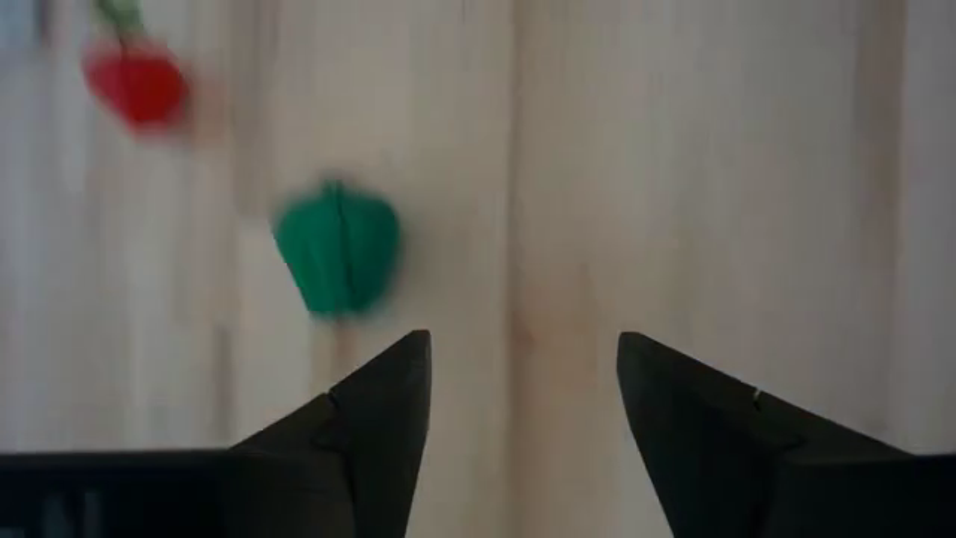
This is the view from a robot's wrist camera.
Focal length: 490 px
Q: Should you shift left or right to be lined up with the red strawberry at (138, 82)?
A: left
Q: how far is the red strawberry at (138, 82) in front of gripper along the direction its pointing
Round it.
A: 14 cm
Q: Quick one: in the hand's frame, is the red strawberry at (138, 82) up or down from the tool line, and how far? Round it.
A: up by 6 cm
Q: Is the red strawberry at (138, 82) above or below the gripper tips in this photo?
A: above
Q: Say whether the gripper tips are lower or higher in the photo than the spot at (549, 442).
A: higher
